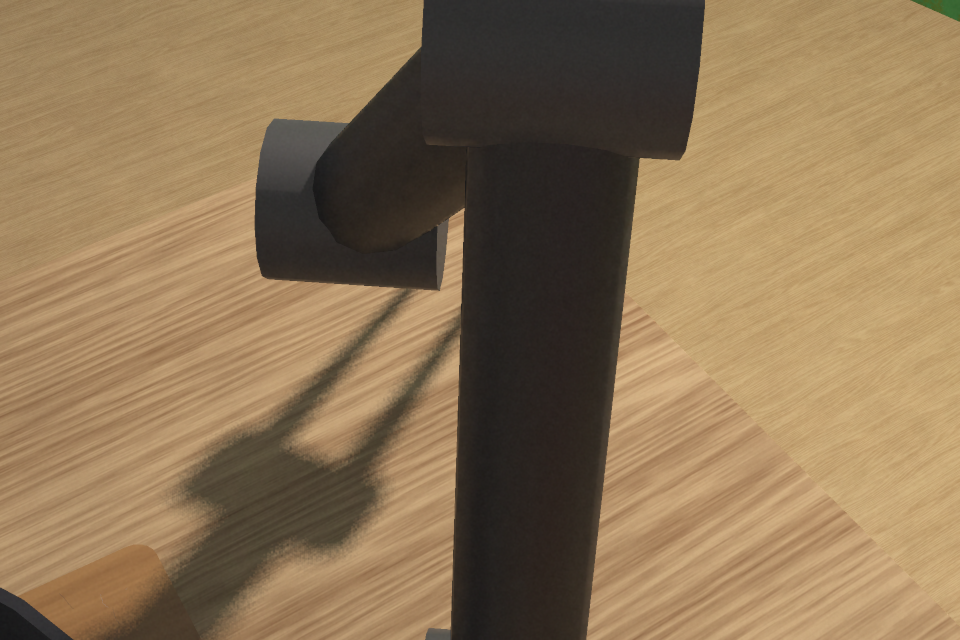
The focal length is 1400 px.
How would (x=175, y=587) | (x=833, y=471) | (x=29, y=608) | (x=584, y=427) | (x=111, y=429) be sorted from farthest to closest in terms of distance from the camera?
(x=833, y=471) > (x=111, y=429) > (x=175, y=587) > (x=29, y=608) > (x=584, y=427)

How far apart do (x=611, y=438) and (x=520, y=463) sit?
0.395 metres

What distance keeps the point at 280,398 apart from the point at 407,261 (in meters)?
0.312

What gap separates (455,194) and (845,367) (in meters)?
1.648

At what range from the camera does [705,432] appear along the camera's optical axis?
900mm

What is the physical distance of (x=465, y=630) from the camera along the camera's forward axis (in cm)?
57.1

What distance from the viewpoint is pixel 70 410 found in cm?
90.3

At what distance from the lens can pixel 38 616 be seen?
0.758 meters

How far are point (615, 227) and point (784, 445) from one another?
1.576 meters

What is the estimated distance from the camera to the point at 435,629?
0.637 m

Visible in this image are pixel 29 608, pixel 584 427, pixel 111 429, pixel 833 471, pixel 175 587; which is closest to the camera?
pixel 584 427

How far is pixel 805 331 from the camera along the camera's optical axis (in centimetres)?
212.2

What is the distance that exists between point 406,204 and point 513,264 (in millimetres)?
101

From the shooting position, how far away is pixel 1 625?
2.583ft

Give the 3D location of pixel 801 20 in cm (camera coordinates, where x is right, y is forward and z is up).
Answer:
(61.2, 265.7, 57.0)

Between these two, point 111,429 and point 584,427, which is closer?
point 584,427

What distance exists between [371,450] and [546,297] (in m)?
0.439

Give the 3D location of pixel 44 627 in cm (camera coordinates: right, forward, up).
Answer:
(-23.5, 75.4, -16.6)

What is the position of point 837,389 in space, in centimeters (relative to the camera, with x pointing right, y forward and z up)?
(52.4, 204.6, -10.2)

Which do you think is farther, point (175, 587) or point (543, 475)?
point (175, 587)

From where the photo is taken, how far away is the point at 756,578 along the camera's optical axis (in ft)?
2.715

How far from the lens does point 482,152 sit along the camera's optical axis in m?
0.450

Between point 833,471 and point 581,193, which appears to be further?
point 833,471
